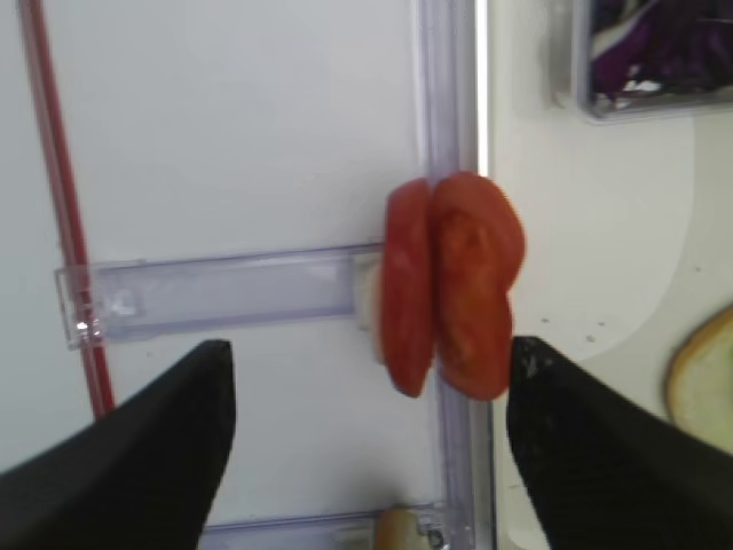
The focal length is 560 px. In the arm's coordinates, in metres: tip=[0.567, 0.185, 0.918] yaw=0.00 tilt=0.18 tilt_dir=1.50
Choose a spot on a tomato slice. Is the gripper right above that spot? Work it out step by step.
Tomato slice: pixel (406, 315)
Where the gripper would land: (365, 274)
Error right in the picture ≈ 0.014 m
Error up in the picture ≈ -0.011 m
Picture right, in the arm's axes = (cos(yaw), sin(yaw)) = (cos(0.00), sin(0.00)) = (1.000, 0.000)
Picture up, in the arm's axes = (-sin(yaw), cos(yaw)) = (0.000, 1.000)
Move = error right * picture right + error up * picture up = 0.014 * (1.000, 0.000) + (-0.011) * (0.000, 1.000) = (0.014, -0.011) m
Goal = tip + move = (0.567, 0.185) + (0.014, -0.011) = (0.581, 0.174) m
Length of the move = sqrt(0.014^2 + (-0.011)^2) = 0.018 m
Lined up (within 0.02 m)? 0.018 < 0.02, so yes
